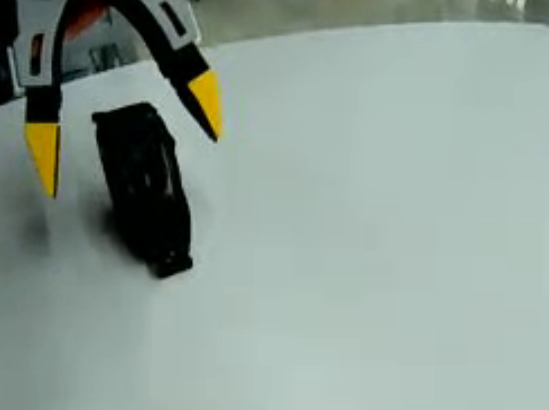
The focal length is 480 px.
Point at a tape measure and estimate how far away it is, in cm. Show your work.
Pixel: (140, 184)
Edge pixels: (110, 198), (183, 183)
Size in the image = √((183 − 110)² + (198 − 183)²) = 75 px
Real size ≈ 4.7 cm
Distance from the camera = focal length × real size / size in the image = 480 × 4.7 / 75 = 30.1 cm
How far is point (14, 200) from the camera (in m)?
0.371
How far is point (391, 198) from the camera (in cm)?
35.1
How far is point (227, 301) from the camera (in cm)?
28.0
